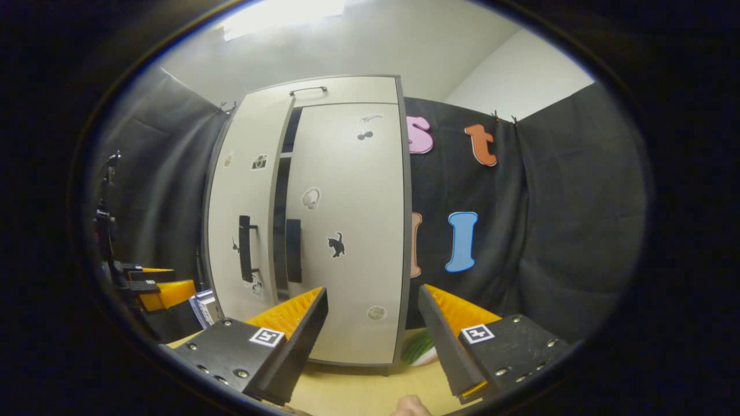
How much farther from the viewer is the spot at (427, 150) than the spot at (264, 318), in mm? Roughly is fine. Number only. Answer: 686
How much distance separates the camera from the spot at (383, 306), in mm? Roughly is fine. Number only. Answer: 362
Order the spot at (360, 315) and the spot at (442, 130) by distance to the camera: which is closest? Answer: spot at (360, 315)
